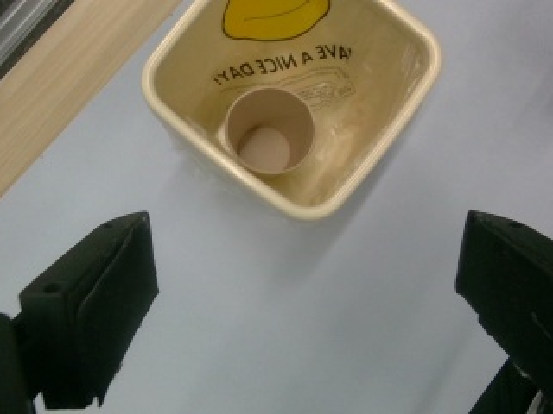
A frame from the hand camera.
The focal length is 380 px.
Kindly provide the distance between the spot at pixel [310, 166] and the bin @ [161, 107]. (Unit: meters) No need to be exact. Just the number.
0.18

Along the viewing direction, how far away is the bin @ [161, 107]? (Unit: meters) No need to be exact. Just the number.
0.23

Tell me if the spot at pixel [438, 242] is beyond 0.2 m from the camera.
Yes.

From where the camera is, is the spot at pixel [403, 197] the more distant one compared to the spot at pixel [94, 304]?
Yes.

What's the distance from my viewpoint to the spot at pixel [187, 230]? (Unit: meters) No need to be exact. Just the number.
0.37

What's the distance from my viewpoint to the spot at pixel [294, 68]? (Unit: meters) No need to be exact. Just the number.
0.34

If I'm looking through this camera, how far away is the spot at pixel [439, 156]? (Unit: meters) No need to be exact. Just the number.
0.39

